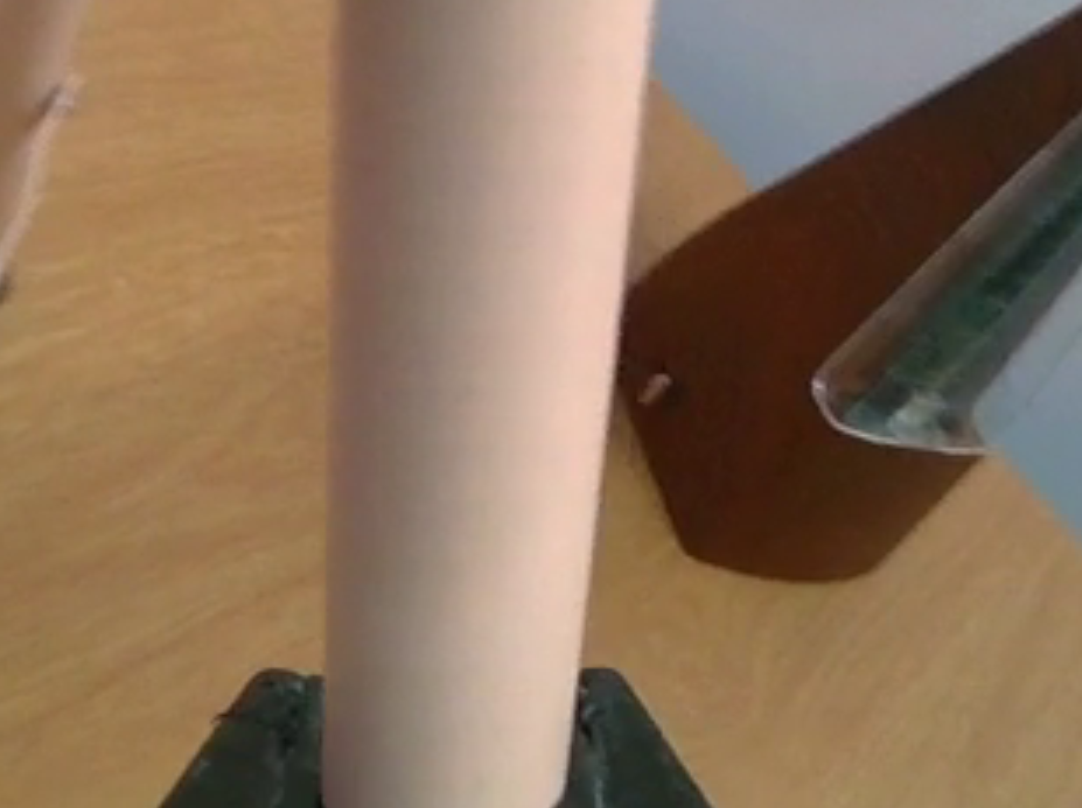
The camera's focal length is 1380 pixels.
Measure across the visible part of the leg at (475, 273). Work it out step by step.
Actual size: about 1.3 cm
Edges: (338, 258), (617, 290)
Size in the image = sqrt((617 - 338)^2 + (290 - 258)^2) = 281 px
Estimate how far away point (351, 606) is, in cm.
6.8
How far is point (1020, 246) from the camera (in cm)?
38.5
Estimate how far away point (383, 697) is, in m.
0.07
